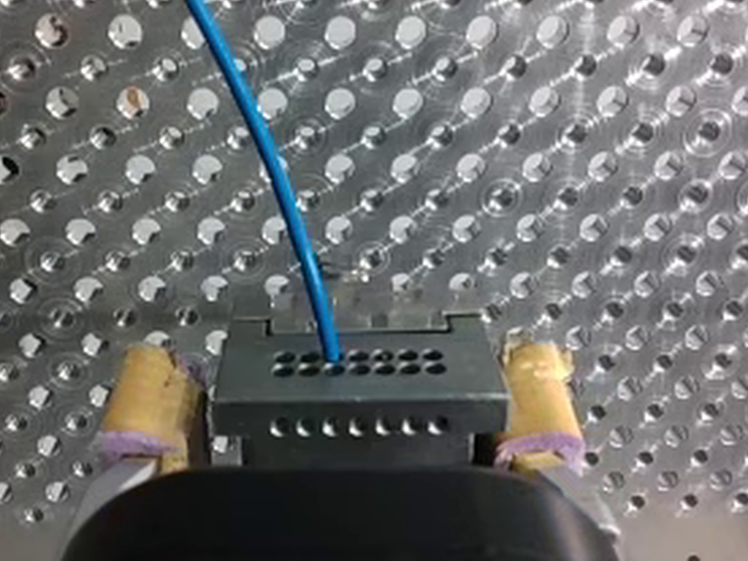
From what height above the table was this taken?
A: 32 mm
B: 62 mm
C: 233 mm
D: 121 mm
C: 233 mm
